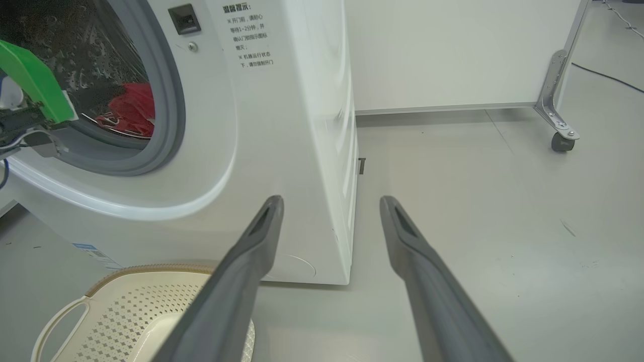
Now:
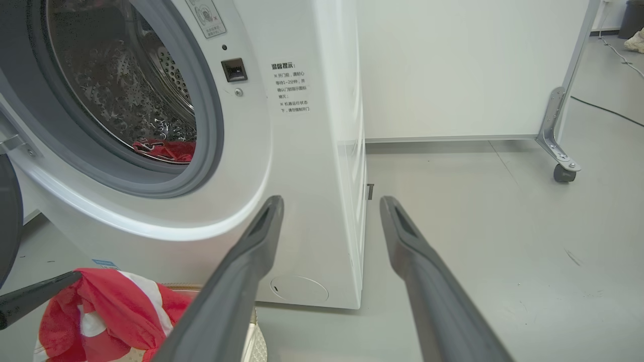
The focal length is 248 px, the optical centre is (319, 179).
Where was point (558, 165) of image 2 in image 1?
[557, 133]
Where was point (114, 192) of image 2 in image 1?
[80, 171]
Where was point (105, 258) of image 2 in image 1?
[84, 241]
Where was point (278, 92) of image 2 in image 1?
[235, 42]
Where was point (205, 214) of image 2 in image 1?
[178, 192]
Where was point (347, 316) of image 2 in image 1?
[335, 292]
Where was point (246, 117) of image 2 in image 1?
[206, 78]
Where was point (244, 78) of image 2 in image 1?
[197, 29]
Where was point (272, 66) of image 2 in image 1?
[224, 9]
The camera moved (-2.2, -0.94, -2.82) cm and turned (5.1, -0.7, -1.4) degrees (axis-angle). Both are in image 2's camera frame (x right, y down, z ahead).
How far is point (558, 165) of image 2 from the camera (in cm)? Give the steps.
Match in image 1: (557, 133)
Lens distortion: too large to triangulate
Depth ≈ 67.0 cm
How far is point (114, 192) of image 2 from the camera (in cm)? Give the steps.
Match in image 1: (80, 171)
Lens distortion: too large to triangulate
Depth ≈ 38.0 cm
